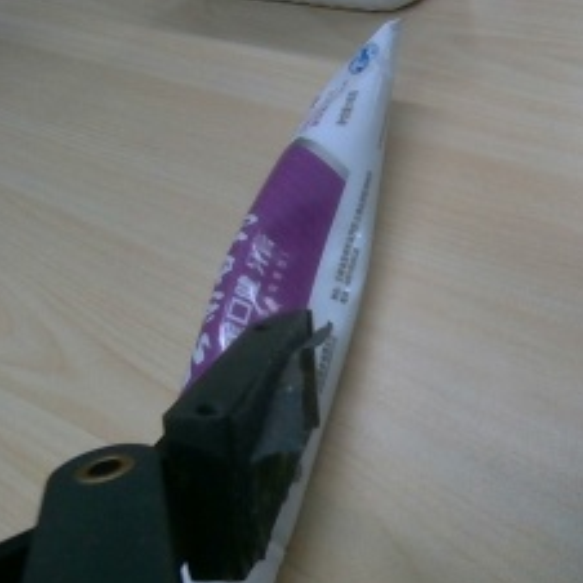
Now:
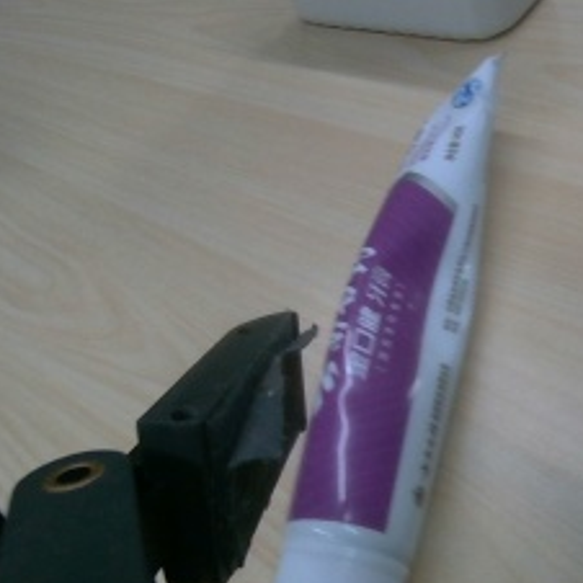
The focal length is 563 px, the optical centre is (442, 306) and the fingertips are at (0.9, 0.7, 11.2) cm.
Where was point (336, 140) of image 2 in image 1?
[234, 112]
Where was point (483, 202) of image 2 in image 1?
[377, 169]
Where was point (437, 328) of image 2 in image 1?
[324, 298]
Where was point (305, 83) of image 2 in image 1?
[205, 53]
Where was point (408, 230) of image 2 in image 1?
[296, 198]
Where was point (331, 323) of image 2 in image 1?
[209, 294]
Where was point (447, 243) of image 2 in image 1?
[337, 211]
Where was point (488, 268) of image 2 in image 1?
[381, 237]
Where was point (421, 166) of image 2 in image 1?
[313, 132]
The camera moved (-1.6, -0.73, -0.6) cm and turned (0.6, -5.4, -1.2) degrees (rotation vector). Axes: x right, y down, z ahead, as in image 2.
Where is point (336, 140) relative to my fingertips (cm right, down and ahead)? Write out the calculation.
Same point in image 1: (234, 112)
Lens distortion: small
With the camera's turn undone = (234, 112) rotated by (-0.6, 5.4, 1.2) degrees = (297, 120)
Disparity in x = 297 - 336 = -39 px
Pixels from centre = 297 - 442 = -145 px
Depth = (focal length * move right - pixels from centre * move ahead) / disparity = (563 * (-1.6) - (-145) * (-0.6)) / (-39) = (-900.8 - 87) / (-39) = -987.8 / (-39) = 25.3 cm
Right of the camera = (x - centre x) * depth / focal length = (336 - 442) * 25.3 / 563 = -4.8 cm
Down from the camera = (y - centre y) * depth / focal length = (140 - 306) * 25.3 / 563 = -7.5 cm
Offset = (right, down, depth) - fingertips = (-4.8, -7.5, 25.3) - (0.9, 0.7, 11.2) = (-5.7, -8.2, 14.1) cm
Would the fingertips close on that exact spot? no
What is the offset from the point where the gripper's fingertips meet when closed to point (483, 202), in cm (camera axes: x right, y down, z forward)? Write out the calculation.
Same point in image 1: (377, 169)
Lens distortion: small
With the camera's turn undone = (377, 169) rotated by (-0.6, 5.4, 1.2) degrees = (433, 175)
Disparity in x = 433 - 483 = -50 px
Pixels from centre = 433 - 442 = -9 px
Depth = (focal length * move right - pixels from centre * move ahead) / disparity = (563 * (-1.6) - (-9) * (-0.6)) / (-50) = (-900.8 - 5.4) / (-50) = -906.2 / (-50) = 18.1 cm
Right of the camera = (x - centre x) * depth / focal length = (483 - 442) * 18.1 / 563 = 1.3 cm
Down from the camera = (y - centre y) * depth / focal length = (202 - 306) * 18.1 / 563 = -3.3 cm
Offset = (right, down, depth) - fingertips = (1.3, -3.3, 18.1) - (0.9, 0.7, 11.2) = (0.4, -4.0, 6.9) cm
Would the fingertips close on that exact spot? no
